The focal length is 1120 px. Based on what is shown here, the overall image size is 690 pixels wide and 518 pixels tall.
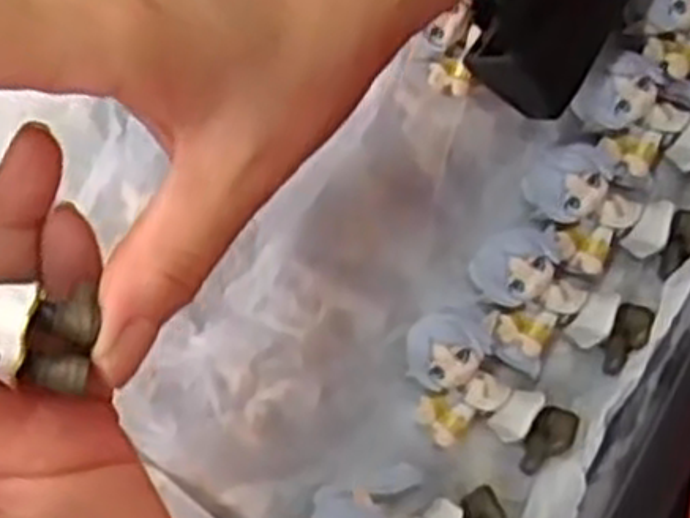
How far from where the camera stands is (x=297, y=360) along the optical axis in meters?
0.386

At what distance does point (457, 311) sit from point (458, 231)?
3.5 centimetres

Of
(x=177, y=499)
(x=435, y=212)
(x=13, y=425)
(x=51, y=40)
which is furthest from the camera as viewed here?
(x=435, y=212)

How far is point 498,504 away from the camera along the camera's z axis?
0.369 m

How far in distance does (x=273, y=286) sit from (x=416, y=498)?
88 millimetres

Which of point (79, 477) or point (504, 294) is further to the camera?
point (504, 294)

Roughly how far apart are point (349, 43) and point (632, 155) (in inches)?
5.72

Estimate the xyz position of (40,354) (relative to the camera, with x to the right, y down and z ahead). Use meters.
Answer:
(-0.067, 0.021, 0.252)

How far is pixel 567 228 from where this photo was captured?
1.257ft

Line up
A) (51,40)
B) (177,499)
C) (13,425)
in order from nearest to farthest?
1. (51,40)
2. (13,425)
3. (177,499)

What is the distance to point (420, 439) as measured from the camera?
14.88 inches

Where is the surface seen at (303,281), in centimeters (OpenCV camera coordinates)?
(-1.4, 0.8, 39.4)

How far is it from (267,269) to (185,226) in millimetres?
136

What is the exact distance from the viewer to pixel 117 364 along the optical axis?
0.253m

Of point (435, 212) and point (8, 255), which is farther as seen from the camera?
point (435, 212)

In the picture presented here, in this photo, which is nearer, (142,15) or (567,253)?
(142,15)

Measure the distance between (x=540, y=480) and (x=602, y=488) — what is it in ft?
0.080

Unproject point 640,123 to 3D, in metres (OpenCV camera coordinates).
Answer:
(0.103, -0.047, 0.385)

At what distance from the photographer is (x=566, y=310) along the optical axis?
1.214 ft

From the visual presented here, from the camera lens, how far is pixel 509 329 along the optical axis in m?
0.376

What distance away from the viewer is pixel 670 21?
0.388m

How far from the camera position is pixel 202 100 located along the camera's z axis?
0.254 m

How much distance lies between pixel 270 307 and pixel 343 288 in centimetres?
2.6
